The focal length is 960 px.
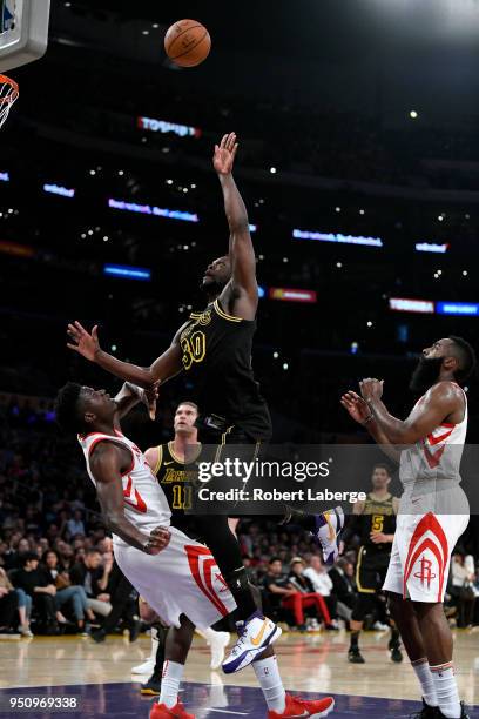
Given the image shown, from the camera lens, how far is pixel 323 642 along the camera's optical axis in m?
15.4

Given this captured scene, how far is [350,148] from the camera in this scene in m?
37.6

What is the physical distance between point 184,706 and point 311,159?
104 feet

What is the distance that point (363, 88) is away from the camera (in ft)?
132

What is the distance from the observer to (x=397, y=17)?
31781mm

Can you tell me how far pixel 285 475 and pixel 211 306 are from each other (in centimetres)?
296

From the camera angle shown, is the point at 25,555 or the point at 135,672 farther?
the point at 25,555

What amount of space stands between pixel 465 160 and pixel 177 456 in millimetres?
32697

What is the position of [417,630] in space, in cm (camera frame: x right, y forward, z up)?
(121, 655, -184)

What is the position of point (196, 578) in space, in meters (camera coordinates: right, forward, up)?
(-0.29, 6.46, -1.47)

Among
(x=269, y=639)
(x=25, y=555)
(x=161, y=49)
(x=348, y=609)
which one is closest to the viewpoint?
(x=269, y=639)

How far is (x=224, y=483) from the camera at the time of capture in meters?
6.40

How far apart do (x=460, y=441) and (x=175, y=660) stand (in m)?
2.45

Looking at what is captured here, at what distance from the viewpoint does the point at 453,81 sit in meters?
40.0

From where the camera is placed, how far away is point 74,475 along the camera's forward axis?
26031 millimetres

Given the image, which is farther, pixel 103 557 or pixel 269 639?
pixel 103 557

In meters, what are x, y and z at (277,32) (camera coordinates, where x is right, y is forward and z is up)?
(1.42, 35.84, 12.15)

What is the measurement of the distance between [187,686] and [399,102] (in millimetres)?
34529

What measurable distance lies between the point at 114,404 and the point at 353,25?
96.5 ft

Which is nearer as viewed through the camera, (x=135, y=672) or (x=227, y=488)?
(x=227, y=488)

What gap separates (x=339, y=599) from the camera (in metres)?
18.2

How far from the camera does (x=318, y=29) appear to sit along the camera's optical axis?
1363 inches

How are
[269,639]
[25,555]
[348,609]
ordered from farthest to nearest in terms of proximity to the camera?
[348,609] → [25,555] → [269,639]
